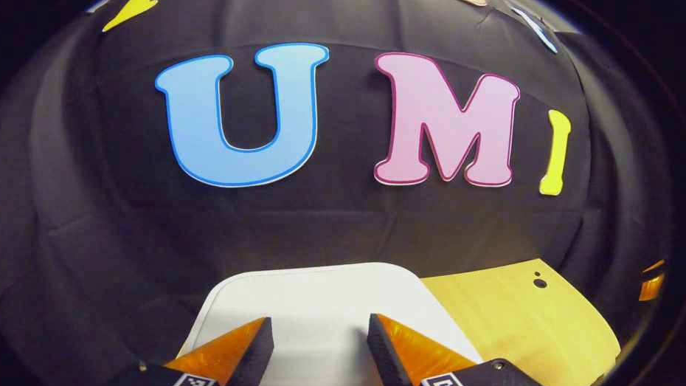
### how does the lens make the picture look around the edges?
curved and dark, like a fisheye

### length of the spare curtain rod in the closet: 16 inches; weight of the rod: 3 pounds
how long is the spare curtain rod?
the spare curtain rod is 16 inches long.

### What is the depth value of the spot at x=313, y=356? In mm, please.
132 mm

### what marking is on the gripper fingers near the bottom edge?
they have small black and white square tags on them.

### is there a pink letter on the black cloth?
yes, there's a pink letter on the black cloth.

